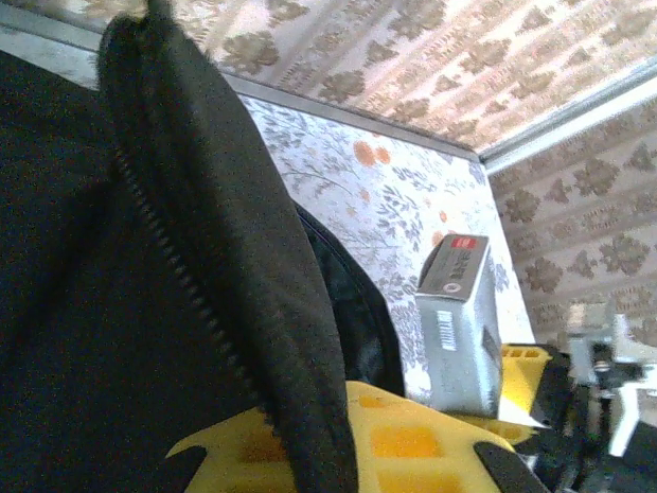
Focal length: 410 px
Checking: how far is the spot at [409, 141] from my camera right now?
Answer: Approx. 68.5cm
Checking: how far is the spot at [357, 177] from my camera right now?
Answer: Approx. 55.8cm
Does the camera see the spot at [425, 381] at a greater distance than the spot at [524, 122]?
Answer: No
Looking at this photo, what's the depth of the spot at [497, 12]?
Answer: Approx. 47.9cm
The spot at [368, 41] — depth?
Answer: Approx. 49.0cm
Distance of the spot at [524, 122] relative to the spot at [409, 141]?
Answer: Approx. 24.7cm
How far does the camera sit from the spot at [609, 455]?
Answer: Approx. 25.0cm
